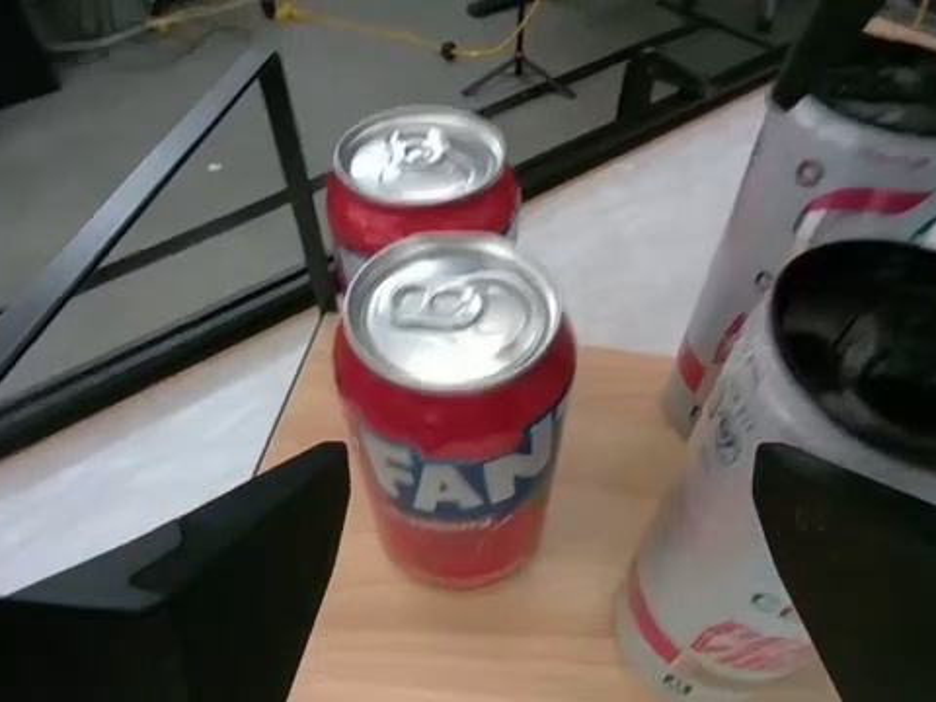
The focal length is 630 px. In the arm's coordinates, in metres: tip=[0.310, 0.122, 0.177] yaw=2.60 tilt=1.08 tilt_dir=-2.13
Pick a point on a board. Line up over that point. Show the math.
Board: pixel (601, 634)
Going straight down, the gripper lands at: (502, 685)
Error right in the picture ≈ 0.035 m
Error up in the picture ≈ 0.017 m
Picture right, in the arm's axes = (cos(yaw), sin(yaw)) = (cos(2.60), sin(2.60)) = (-0.857, 0.516)
Picture up, in the arm's axes = (-sin(yaw), cos(yaw)) = (-0.516, -0.857)
Move = error right × picture right + error up × picture up = 0.035 × (-0.857, 0.516) + 0.017 × (-0.516, -0.857) = (-0.039, 0.003) m
Goal = tip + move = (0.310, 0.122) + (-0.039, 0.003) = (0.271, 0.125) m
Distance to move = √((-0.039)² + 0.003²) = 0.039 m
Lined up to begin with (within 0.02 m)? 0.039 ≥ 0.02, so no
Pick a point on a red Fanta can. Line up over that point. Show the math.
Red Fanta can: pixel (451, 408)
Going straight down, the gripper lands at: (502, 685)
Error right in the picture ≈ -0.018 m
Error up in the picture ≈ 0.029 m
Picture right, in the arm's axes = (cos(yaw), sin(yaw)) = (cos(2.60), sin(2.60)) = (-0.857, 0.516)
Picture up, in the arm's axes = (-sin(yaw), cos(yaw)) = (-0.516, -0.857)
Move = error right × picture right + error up × picture up = -0.018 × (-0.857, 0.516) + 0.029 × (-0.516, -0.857) = (0.000, -0.034) m
Goal = tip + move = (0.310, 0.122) + (0.000, -0.034) = (0.310, 0.088) m
Distance to move = √(0.000² + (-0.034)²) = 0.034 m
Lined up to begin with (within 0.02 m)? 0.034 ≥ 0.02, so no
